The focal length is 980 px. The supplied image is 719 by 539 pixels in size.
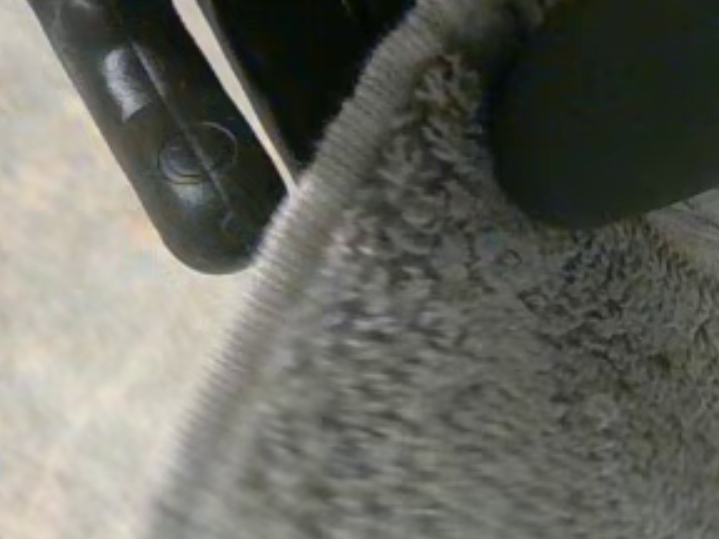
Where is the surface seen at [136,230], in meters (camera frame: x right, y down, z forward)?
(-0.138, -0.024, 0.636)

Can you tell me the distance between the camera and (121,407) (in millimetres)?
653

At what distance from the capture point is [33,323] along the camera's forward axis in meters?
0.635

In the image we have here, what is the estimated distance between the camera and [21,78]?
609mm

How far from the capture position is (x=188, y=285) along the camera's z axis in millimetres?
646

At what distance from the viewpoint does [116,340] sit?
0.645 m

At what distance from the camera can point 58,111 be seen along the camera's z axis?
2.019 ft

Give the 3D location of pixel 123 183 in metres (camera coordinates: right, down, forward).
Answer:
(-0.144, -0.054, 0.629)

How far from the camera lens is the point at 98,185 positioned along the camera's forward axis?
62.7 cm

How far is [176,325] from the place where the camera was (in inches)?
25.58

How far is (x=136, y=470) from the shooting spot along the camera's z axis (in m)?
0.662
